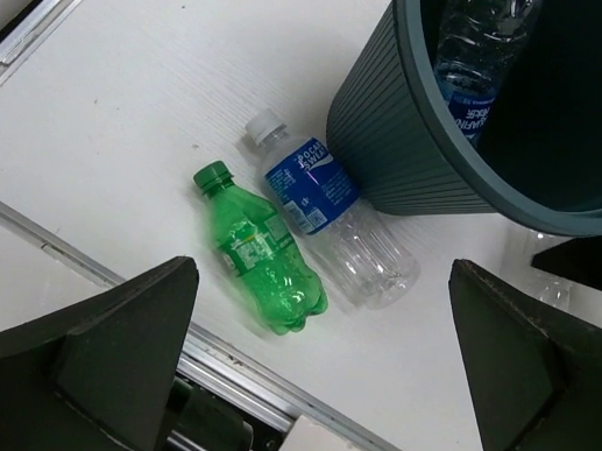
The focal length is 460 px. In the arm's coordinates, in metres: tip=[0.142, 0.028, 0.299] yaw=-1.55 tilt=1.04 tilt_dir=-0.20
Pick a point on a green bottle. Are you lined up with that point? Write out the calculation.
Green bottle: pixel (250, 234)
Going straight down, the gripper lands at: (230, 269)
Gap right in the image ≈ 0.015 m
Gap up in the image ≈ 0.028 m
Image right, in the arm's axes = (cos(yaw), sin(yaw)) = (cos(-1.55), sin(-1.55)) = (0.021, -1.000)
Image up, in the arm's axes = (-sin(yaw), cos(yaw)) = (1.000, 0.021)
Move = gap right · image right + gap up · image up = 0.015 · (0.021, -1.000) + 0.028 · (1.000, 0.021) = (0.028, -0.014) m
Target = tip + move = (0.142, 0.028) + (0.028, -0.014) = (0.170, 0.014) m
Distance to move = √(0.028² + (-0.014)²) = 0.031 m
Lined up (within 0.02 m)? 0.031 ≥ 0.02, so no
